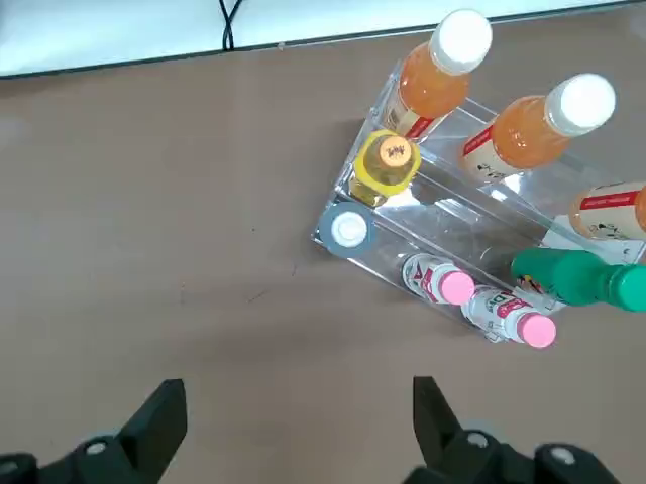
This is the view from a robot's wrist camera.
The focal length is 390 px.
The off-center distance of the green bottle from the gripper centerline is 11.1 inches right.
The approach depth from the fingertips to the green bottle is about 10.4 inches.
